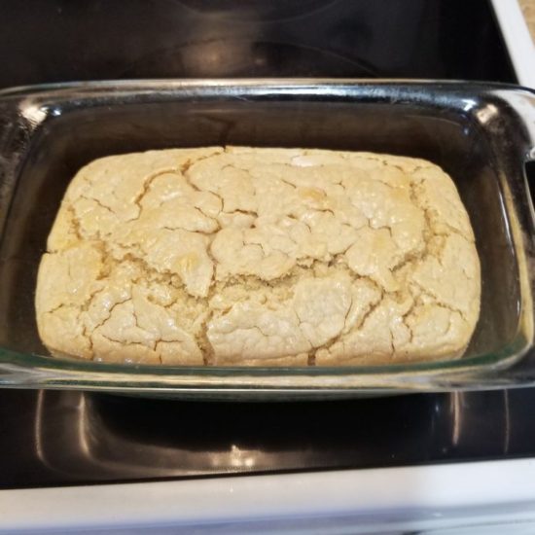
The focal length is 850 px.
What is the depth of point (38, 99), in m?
0.425
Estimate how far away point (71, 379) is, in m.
0.353
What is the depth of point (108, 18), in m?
0.504
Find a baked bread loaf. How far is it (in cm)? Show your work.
Location: (258, 260)
Edge pixels: (44, 260), (476, 260)
Size in the image = 476 - 44 = 432 px
Actual size ≈ 20.0 cm
Distance from the camera = focal length · actual size / size in the image = 850 · 20.0 / 432 = 39.4 cm
